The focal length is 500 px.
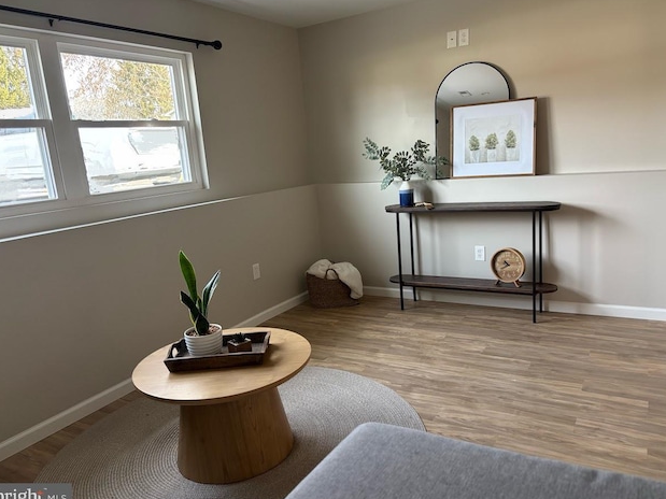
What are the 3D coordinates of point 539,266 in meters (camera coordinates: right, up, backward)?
(1.48, -0.12, -3.61)

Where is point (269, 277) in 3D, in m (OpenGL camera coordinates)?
(-0.51, -0.23, -4.04)

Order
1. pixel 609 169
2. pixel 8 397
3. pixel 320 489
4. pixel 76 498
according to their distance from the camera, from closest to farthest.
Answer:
pixel 320 489 < pixel 76 498 < pixel 8 397 < pixel 609 169

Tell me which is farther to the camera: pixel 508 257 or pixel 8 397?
pixel 508 257

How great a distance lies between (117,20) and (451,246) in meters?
2.76

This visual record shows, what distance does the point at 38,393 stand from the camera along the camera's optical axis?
2.46 meters

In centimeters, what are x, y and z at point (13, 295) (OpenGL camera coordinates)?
(-150, -21, -236)

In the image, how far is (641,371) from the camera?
8.76 feet

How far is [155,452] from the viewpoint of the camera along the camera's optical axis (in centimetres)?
226

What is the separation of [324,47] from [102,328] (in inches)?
114

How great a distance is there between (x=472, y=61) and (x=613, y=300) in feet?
6.44

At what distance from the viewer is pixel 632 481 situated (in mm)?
1112

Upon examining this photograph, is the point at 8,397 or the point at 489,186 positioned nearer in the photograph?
the point at 8,397

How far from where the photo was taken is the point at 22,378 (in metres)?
2.39

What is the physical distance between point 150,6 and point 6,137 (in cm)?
122

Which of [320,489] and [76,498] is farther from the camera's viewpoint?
[76,498]

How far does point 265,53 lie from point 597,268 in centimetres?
297

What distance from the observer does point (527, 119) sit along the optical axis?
351 cm

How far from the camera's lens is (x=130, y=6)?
9.79 feet

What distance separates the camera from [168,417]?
255cm

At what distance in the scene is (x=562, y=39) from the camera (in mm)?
3374

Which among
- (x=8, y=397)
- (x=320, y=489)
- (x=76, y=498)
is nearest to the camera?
(x=320, y=489)

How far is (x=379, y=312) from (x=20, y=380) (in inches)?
96.3
